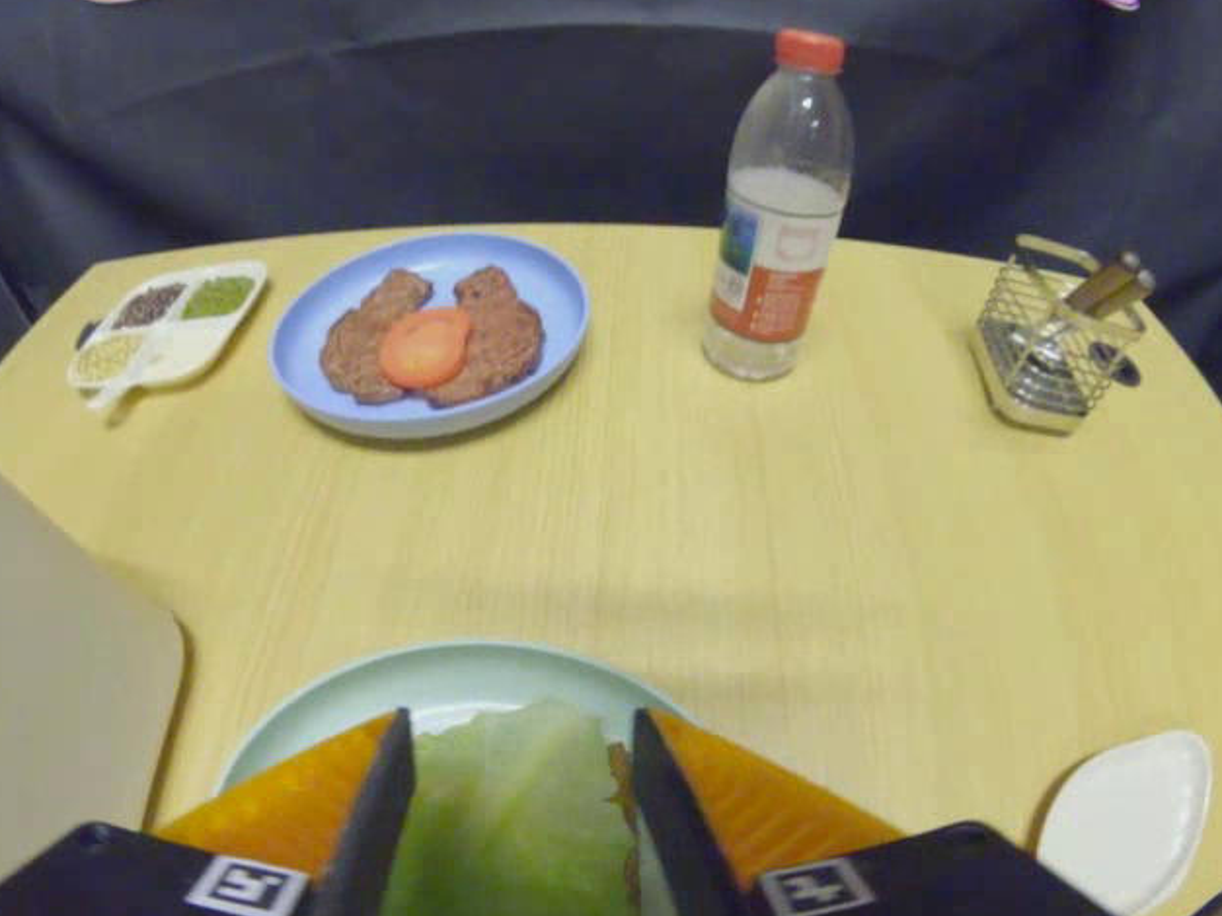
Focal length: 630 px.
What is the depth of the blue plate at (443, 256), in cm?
40.5
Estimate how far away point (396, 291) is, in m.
0.421
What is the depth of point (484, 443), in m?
0.345
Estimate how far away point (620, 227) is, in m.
0.506
